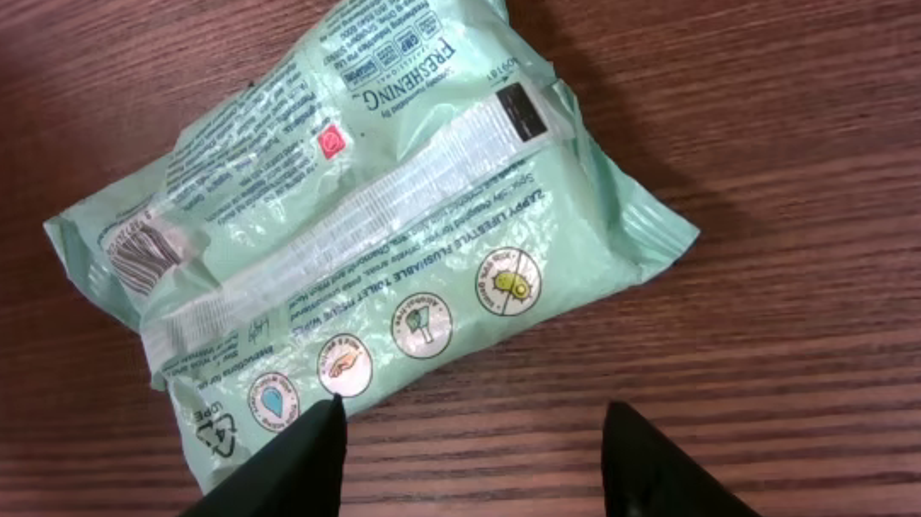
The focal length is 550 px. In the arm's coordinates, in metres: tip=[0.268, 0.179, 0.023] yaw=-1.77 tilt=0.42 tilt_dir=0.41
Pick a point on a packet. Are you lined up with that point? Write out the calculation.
Packet: pixel (388, 210)
Going straight down, the gripper lands at: (511, 360)
Offset right in the picture: about -0.019 m
Offset up in the picture: about 0.036 m
Picture right, in the arm's axes = (cos(yaw), sin(yaw)) = (cos(-1.77), sin(-1.77)) = (-0.198, -0.980)
Picture up, in the arm's axes = (-sin(yaw), cos(yaw)) = (0.980, -0.198)
Move = offset right * picture right + offset up * picture up = -0.019 * (-0.198, -0.980) + 0.036 * (0.980, -0.198) = (0.039, 0.011) m
Goal = tip + move = (0.268, 0.179) + (0.039, 0.011) = (0.307, 0.190) m
Distance to move = sqrt(0.039^2 + 0.011^2) = 0.041 m
Lined up (within 0.02 m)? 0.041 >= 0.02, so no
